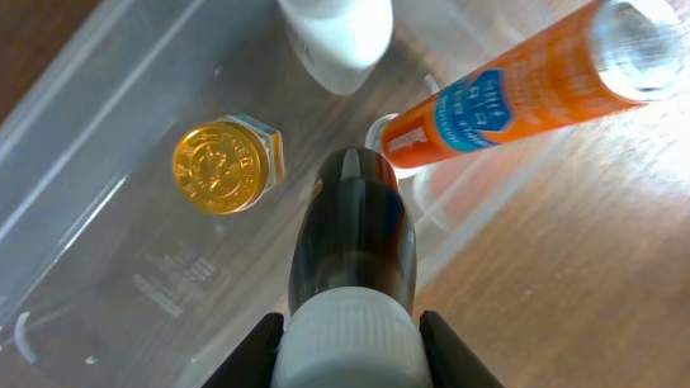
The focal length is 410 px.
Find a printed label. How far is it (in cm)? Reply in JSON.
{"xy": [475, 113], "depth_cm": 12.8}
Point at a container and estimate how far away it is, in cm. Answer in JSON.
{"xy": [114, 284], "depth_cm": 23.9}
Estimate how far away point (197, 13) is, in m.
0.21
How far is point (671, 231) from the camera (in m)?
0.25
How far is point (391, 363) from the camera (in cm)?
7.1
